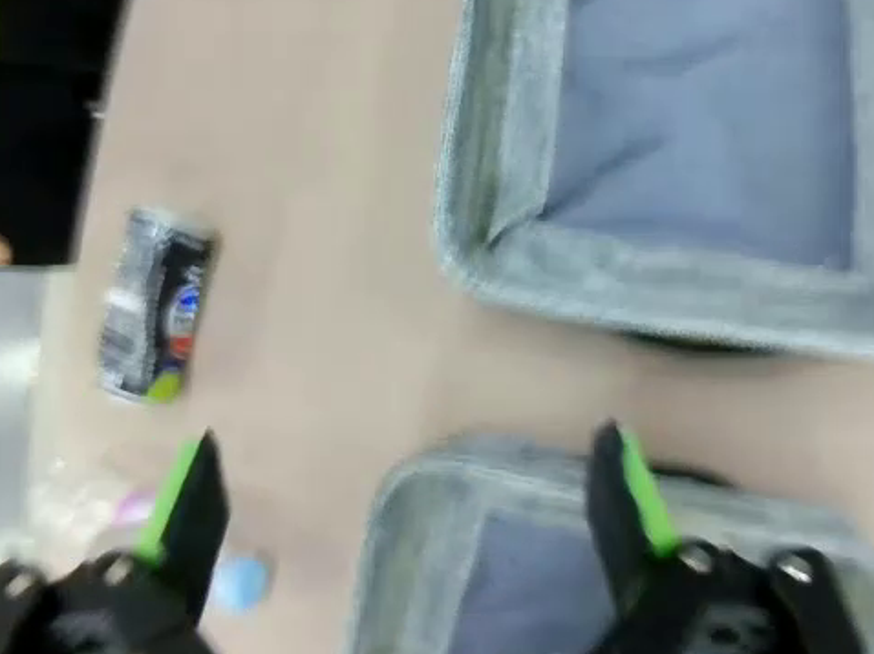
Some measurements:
How much is the width of the dark can? Use a full sentence.

The dark can measures 0.056 metres across.

Estimate the physical length of the dark can from the picture. Use a full sentence.

In the real world, the longest dimension of the dark can is about 0.106 metres.

